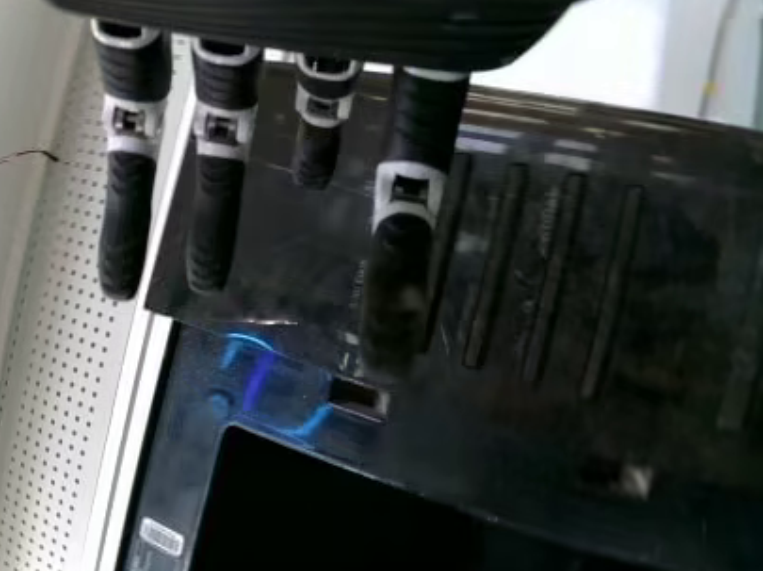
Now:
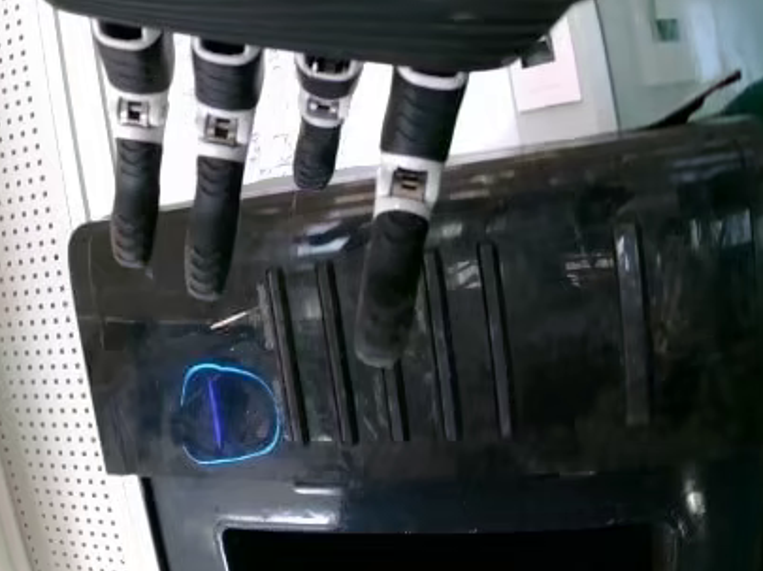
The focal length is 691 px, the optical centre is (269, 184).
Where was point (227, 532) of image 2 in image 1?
[230, 429]
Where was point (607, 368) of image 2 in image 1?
[714, 356]
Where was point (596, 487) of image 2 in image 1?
[645, 508]
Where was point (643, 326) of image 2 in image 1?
out of view
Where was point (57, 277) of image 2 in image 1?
hidden
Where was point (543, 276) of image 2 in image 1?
[680, 235]
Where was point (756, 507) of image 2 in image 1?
out of view
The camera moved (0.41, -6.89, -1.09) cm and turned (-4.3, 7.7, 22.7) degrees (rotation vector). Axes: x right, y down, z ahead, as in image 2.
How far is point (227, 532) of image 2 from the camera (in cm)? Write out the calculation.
Match in image 1: (230, 429)
Lens distortion: too large to triangulate
Depth by eye ≈ 28.2 cm
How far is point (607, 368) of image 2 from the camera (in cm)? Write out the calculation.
Match in image 1: (714, 356)
Lens distortion: too large to triangulate
Depth by eye ≈ 19.3 cm
